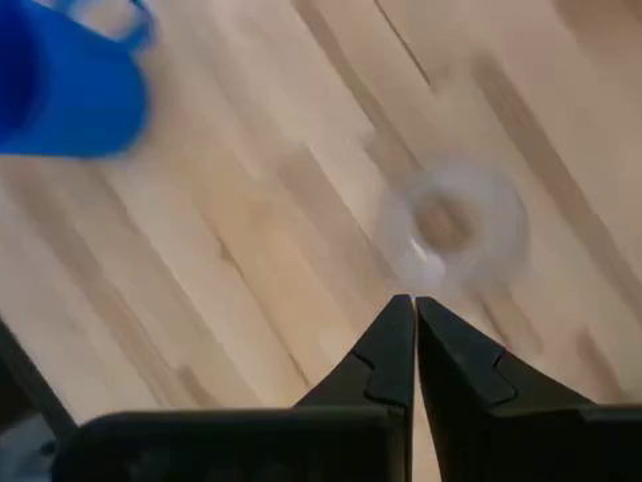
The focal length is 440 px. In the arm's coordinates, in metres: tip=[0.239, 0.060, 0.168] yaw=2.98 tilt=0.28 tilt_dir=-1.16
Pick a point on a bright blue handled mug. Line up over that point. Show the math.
Bright blue handled mug: at (52, 101)
Going straight down, the gripper lands at: (439, 235)
Error right in the picture: about -0.191 m
Error up in the picture: about 0.075 m
Picture right, in the arm's axes = (cos(yaw), sin(yaw)) = (cos(2.98), sin(2.98)) = (-0.987, 0.161)
Picture up, in the arm's axes = (-sin(yaw), cos(yaw)) = (-0.161, -0.987)
Move = error right * picture right + error up * picture up = -0.191 * (-0.987, 0.161) + 0.075 * (-0.161, -0.987) = (0.176, -0.105) m
New position = tip + move = (0.239, 0.060) + (0.176, -0.105) = (0.415, -0.045) m
Distance to move = sqrt(0.176^2 + (-0.105)^2) = 0.205 m
Already lined up (within 0.02 m)? 0.205 >= 0.02, so no
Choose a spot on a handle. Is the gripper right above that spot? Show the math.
Handle: at (135, 39)
Going straight down, the gripper lands at: (439, 235)
Error right in the picture: about -0.201 m
Error up in the picture: about 0.130 m
Picture right, in the arm's axes = (cos(yaw), sin(yaw)) = (cos(2.98), sin(2.98)) = (-0.987, 0.161)
Picture up, in the arm's axes = (-sin(yaw), cos(yaw)) = (-0.161, -0.987)
Move = error right * picture right + error up * picture up = -0.201 * (-0.987, 0.161) + 0.130 * (-0.161, -0.987) = (0.177, -0.161) m
New position = tip + move = (0.239, 0.060) + (0.177, -0.161) = (0.416, -0.101) m
Distance to move = sqrt(0.177^2 + (-0.161)^2) = 0.239 m
Lined up (within 0.02 m)? 0.239 >= 0.02, so no
